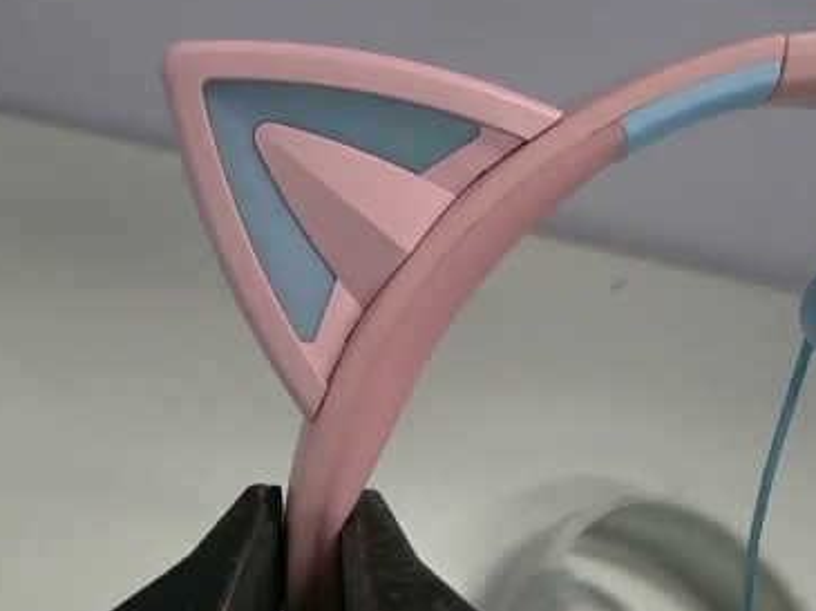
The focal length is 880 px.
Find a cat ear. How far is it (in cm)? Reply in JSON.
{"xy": [325, 155], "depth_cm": 11.5}
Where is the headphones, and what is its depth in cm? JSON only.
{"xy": [365, 184], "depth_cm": 11.6}
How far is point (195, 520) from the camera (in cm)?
48.3
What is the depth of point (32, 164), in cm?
55.8
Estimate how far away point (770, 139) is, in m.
0.539
